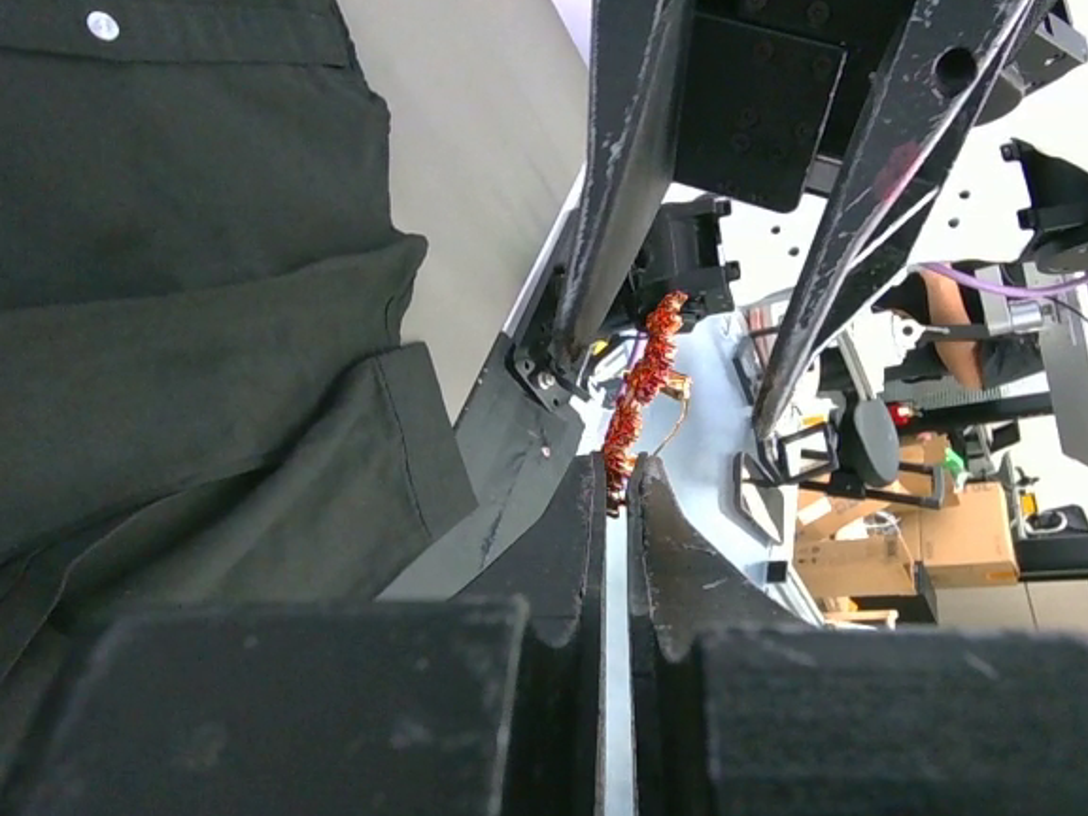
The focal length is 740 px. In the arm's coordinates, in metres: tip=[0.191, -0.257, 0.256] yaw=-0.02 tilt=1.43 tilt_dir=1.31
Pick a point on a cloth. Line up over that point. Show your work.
Cloth: at (223, 433)
Where the gripper would land: (83, 571)
Error right in the picture: about 0.043 m
Error up in the picture: about 0.067 m
Picture right, in the arm's axes = (cos(yaw), sin(yaw)) = (cos(-0.02), sin(-0.02)) = (1.000, -0.020)
Picture up, in the arm's axes = (-sin(yaw), cos(yaw)) = (0.020, 1.000)
Move = error right * picture right + error up * picture up = 0.043 * (1.000, -0.020) + 0.067 * (0.020, 1.000) = (0.044, 0.066) m
New position = tip + move = (0.191, -0.257) + (0.044, 0.066) = (0.235, -0.191) m
Distance to move = sqrt(0.044^2 + 0.066^2) = 0.079 m
Already lined up (within 0.02 m)? 0.079 >= 0.02, so no
